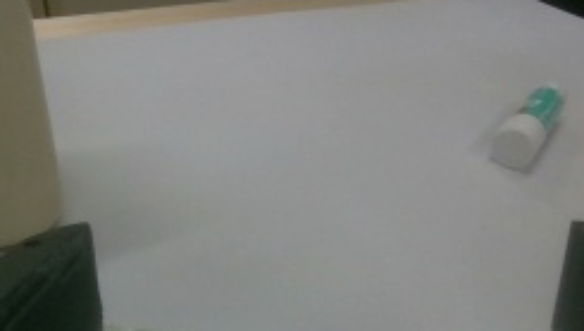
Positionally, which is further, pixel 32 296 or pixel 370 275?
pixel 370 275

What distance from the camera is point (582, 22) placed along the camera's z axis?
0.597m

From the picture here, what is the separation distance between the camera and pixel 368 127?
339mm

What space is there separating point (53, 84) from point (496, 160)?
284mm

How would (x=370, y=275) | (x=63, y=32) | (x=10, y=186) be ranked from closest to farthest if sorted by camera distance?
(x=10, y=186), (x=370, y=275), (x=63, y=32)

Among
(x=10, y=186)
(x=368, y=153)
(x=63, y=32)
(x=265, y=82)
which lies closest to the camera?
(x=10, y=186)

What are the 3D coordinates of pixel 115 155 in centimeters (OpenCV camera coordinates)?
(-9.6, -0.5, 27.9)

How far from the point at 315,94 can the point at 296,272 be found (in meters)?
0.177

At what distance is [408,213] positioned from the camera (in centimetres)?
26.9

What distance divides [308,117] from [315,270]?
138 mm

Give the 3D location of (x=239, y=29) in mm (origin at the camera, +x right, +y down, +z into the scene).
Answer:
(-45, -115, 450)

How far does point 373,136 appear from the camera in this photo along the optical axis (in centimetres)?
33.0

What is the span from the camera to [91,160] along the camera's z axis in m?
0.272

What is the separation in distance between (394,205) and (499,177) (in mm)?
79

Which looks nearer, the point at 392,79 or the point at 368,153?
the point at 368,153

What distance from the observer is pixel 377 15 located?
525mm

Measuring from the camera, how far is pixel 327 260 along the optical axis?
232mm

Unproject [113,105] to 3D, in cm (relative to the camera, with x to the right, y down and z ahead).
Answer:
(-11.1, -3.7, 32.2)

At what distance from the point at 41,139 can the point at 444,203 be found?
19.8cm

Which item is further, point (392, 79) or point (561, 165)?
point (392, 79)

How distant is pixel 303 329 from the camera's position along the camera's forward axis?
19.8 cm

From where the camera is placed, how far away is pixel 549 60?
48.5cm

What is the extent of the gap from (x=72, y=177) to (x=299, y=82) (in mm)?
181
